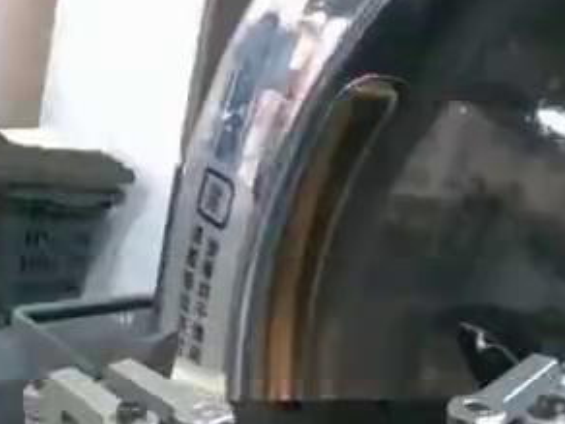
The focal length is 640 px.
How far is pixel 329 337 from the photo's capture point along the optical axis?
0.289 metres

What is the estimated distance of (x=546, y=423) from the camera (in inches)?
5.35

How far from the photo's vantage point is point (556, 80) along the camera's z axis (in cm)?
27.2

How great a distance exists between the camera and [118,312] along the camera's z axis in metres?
1.269

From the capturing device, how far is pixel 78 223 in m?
1.660
